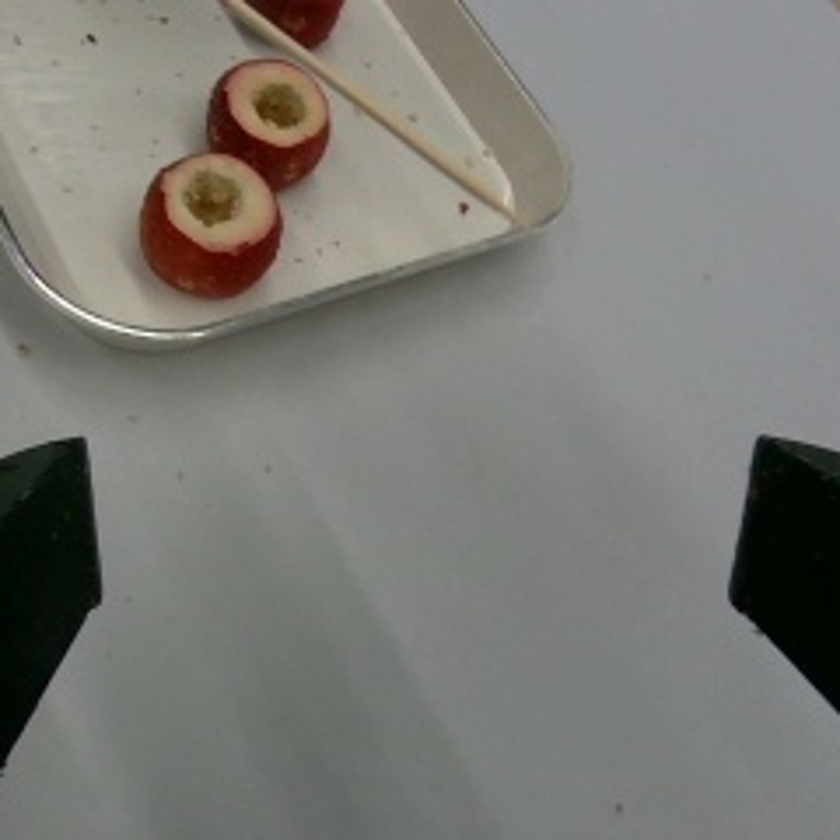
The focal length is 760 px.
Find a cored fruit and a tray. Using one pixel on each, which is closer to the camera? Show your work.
Cored fruit: pixel (208, 211), depth: about 16.6 cm
Tray: pixel (71, 78), depth: about 18.8 cm
Comparison: 16.6 < 18.8
Answer: cored fruit
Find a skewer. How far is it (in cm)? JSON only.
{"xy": [355, 92], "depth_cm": 21.7}
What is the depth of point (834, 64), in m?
0.332
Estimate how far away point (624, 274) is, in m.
0.229
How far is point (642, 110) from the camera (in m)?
0.268
